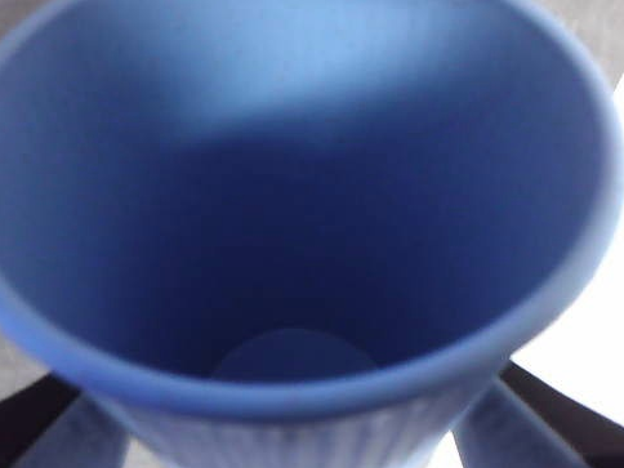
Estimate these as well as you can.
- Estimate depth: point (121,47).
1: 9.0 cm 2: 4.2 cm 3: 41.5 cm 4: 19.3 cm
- 1: 9.0 cm
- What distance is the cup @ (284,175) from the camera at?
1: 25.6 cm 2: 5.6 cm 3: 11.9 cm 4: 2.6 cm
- 3: 11.9 cm
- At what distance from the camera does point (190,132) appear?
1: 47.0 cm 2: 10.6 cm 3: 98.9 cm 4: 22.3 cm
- 2: 10.6 cm
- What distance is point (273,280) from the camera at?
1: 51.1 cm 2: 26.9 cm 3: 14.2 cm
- 3: 14.2 cm
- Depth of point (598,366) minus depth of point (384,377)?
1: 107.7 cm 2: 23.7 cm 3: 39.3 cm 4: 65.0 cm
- 4: 65.0 cm
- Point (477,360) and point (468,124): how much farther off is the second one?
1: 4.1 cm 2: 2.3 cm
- 1: 4.1 cm
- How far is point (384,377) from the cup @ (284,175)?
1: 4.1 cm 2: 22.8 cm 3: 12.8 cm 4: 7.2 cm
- 4: 7.2 cm
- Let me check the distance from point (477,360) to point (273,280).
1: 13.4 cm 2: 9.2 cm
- 2: 9.2 cm
